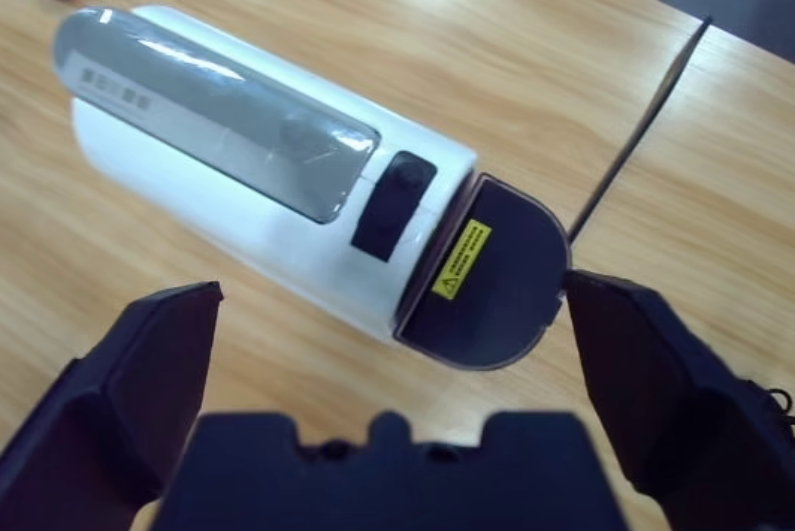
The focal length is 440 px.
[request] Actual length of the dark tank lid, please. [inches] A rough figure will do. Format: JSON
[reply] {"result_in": 4}
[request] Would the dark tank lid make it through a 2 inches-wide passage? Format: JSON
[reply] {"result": false}
